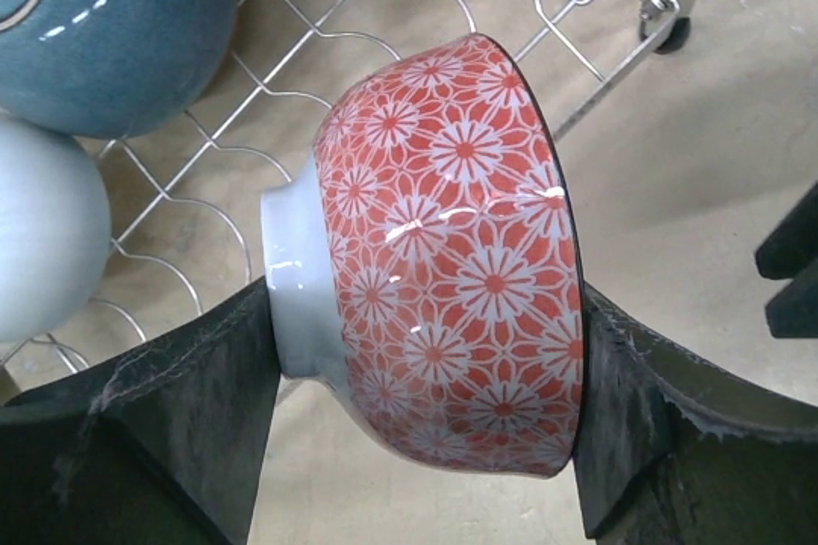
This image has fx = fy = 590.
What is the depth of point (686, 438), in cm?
6.5
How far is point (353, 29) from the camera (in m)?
0.323
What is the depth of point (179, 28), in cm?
25.6
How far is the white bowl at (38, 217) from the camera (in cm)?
29.2
